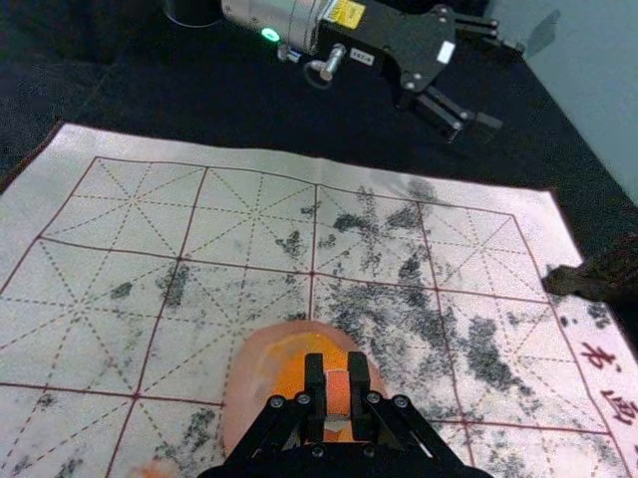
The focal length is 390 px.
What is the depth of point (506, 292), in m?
0.32
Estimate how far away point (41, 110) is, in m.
0.78
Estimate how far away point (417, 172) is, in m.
0.40
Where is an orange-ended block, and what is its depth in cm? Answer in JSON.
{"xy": [337, 378], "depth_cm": 15.4}
